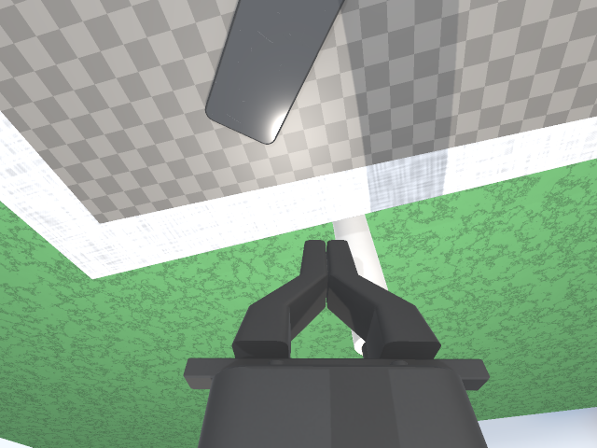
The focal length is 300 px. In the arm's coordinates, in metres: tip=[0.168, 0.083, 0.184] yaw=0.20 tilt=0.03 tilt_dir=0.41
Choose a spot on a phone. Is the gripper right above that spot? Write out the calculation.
Phone: at (267, 63)
Spot straight below the gripper: (305, 100)
Error right in the picture ≈ -0.032 m
Error up in the picture ≈ 0.034 m
Picture right, in the arm's axes = (cos(yaw), sin(yaw)) = (cos(0.20), sin(0.20)) = (0.980, 0.199)
Picture up, in the arm's axes = (-sin(yaw), cos(yaw)) = (-0.199, 0.980)
Move = error right × picture right + error up × picture up = -0.032 × (0.980, 0.199) + 0.034 × (-0.199, 0.980) = (-0.038, 0.027) m
Goal = tip + move = (0.168, 0.083) + (-0.038, 0.027) = (0.130, 0.110) m
Length of the move = √((-0.038)² + 0.027²) = 0.047 m
Lined up (within 0.02 m)? 0.047 ≥ 0.02, so no
